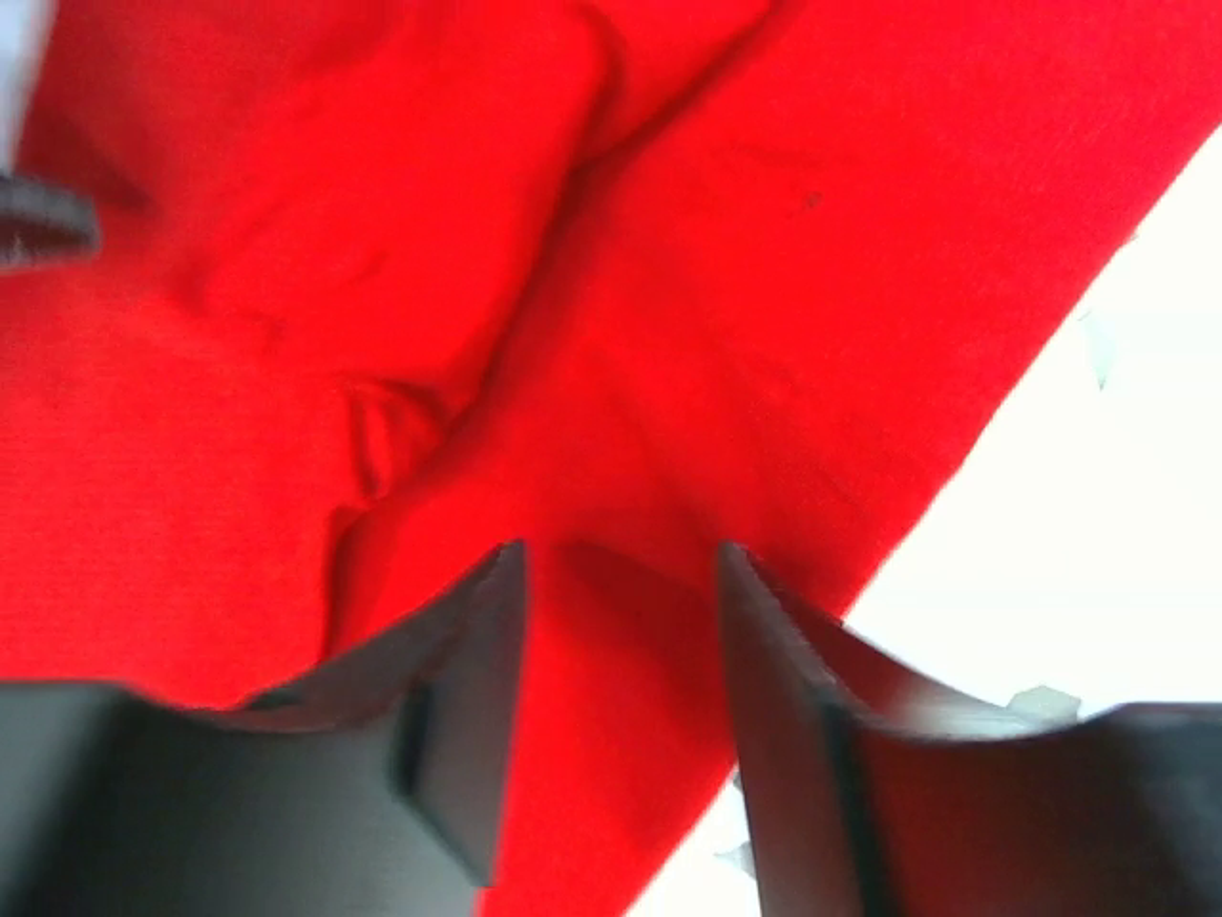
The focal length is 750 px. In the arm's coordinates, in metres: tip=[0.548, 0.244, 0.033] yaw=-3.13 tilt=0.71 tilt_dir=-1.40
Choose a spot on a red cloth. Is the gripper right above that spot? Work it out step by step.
Red cloth: pixel (631, 344)
Spot straight below the gripper: (627, 545)
Gap right in the picture ≈ 0.001 m
Gap up in the picture ≈ 0.042 m
Picture right, in the arm's axes = (cos(yaw), sin(yaw)) = (cos(-3.13), sin(-3.13)) = (-1.000, -0.012)
Picture up, in the arm's axes = (-sin(yaw), cos(yaw)) = (0.012, -1.000)
Move = gap right × picture right + gap up × picture up = 0.001 × (-1.000, -0.012) + 0.042 × (0.012, -1.000) = (0.000, -0.042) m
Goal = tip + move = (0.548, 0.244) + (0.000, -0.042) = (0.548, 0.202) m
Distance to move = √(0.000² + (-0.042)²) = 0.042 m
Lined up (within 0.02 m)? 0.042 ≥ 0.02, so no
